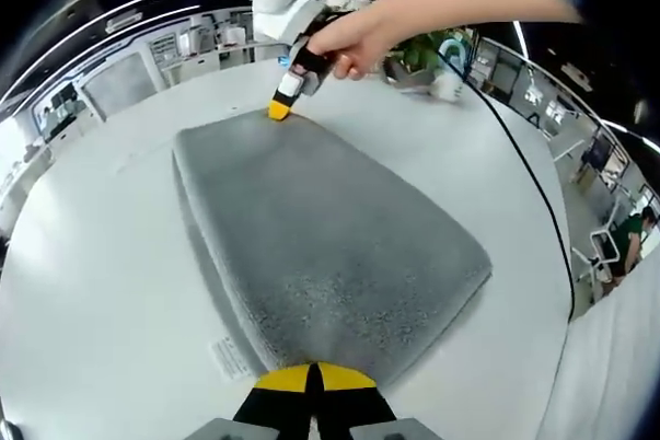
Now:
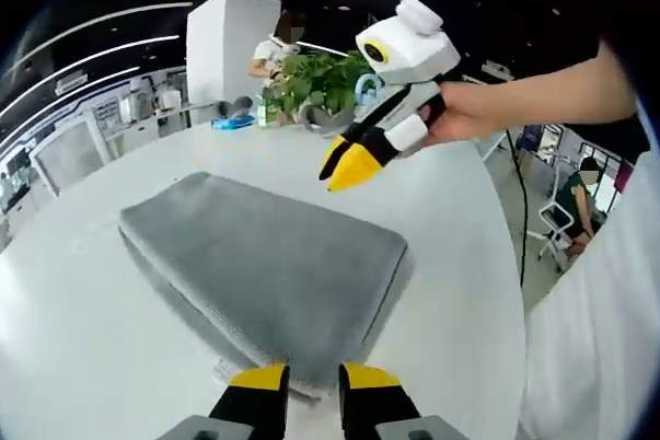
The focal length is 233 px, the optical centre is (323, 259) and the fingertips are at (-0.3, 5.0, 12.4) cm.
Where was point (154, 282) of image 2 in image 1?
[188, 221]
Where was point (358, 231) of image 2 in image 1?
[434, 221]
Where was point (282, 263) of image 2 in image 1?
[336, 234]
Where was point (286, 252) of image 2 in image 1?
[342, 222]
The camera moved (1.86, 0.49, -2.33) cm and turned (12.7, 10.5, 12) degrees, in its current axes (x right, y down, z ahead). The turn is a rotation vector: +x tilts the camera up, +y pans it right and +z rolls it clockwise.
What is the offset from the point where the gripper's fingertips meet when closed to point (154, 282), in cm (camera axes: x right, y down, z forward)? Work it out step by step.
Match in image 1: (188, 221)
Lens distortion: too large to triangulate
Depth by eye ≈ 17.8 cm
Right of the camera ≈ -16.0 cm
Down from the camera ≈ 2.2 cm
Offset = (right, down, depth) - fingertips = (-16.0, 2.2, 17.8) - (-0.3, 5.0, 12.4) = (-15.7, -2.8, 5.4) cm
Would the fingertips close on that exact spot? no
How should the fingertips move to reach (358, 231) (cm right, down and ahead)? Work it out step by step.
Match in image 1: (434, 221)
Lens distortion: too large to triangulate
Depth by eye ≈ 24.5 cm
Right of the camera = (x - centre x) * depth / focal length = (358 - 323) * 24.5 / 233 = 3.7 cm
Down from the camera = (y - centre y) * depth / focal length = (231 - 259) * 24.5 / 233 = -2.9 cm
Offset = (right, down, depth) - fingertips = (3.7, -2.9, 24.5) - (-0.3, 5.0, 12.4) = (4.0, -7.9, 12.1) cm
Would the fingertips close on that exact spot? no
